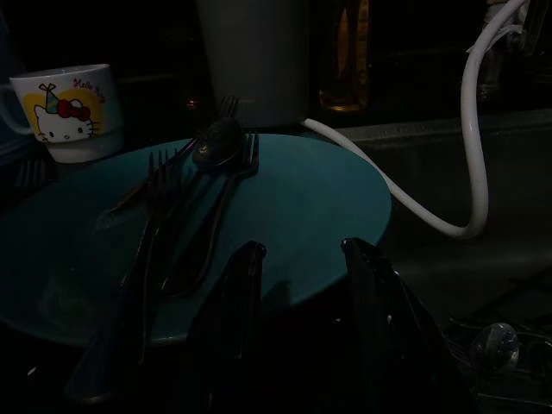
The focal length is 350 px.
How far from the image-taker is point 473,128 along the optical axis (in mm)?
262

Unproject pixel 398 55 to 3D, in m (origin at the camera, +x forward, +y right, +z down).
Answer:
(0.478, 0.161, -0.200)

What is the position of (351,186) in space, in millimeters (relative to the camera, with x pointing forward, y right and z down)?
(199, 40, -9)

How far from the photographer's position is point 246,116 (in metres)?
0.372

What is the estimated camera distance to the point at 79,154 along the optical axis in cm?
33.3

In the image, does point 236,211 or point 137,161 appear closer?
point 236,211

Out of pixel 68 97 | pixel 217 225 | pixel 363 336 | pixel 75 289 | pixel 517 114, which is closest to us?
pixel 363 336

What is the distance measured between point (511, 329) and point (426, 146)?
222 millimetres

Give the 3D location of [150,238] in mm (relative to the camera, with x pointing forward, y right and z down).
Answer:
(179, -66, 18)

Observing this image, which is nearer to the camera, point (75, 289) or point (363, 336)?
point (363, 336)

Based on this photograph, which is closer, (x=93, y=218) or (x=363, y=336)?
(x=363, y=336)

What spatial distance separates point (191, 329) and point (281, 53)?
329mm

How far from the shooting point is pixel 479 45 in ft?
0.938

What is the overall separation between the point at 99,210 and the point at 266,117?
203 mm

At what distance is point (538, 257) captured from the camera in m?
0.483

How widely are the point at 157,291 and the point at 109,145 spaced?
251 millimetres

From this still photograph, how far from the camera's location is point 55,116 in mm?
310

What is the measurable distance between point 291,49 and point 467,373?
1.241 ft

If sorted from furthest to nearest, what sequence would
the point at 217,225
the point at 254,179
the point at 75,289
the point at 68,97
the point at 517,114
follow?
the point at 517,114 > the point at 68,97 > the point at 254,179 > the point at 217,225 > the point at 75,289

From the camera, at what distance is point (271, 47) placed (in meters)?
0.346

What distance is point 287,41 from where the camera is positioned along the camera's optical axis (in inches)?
13.82

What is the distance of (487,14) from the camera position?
16.62 inches

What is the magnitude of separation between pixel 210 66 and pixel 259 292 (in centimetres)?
34.2
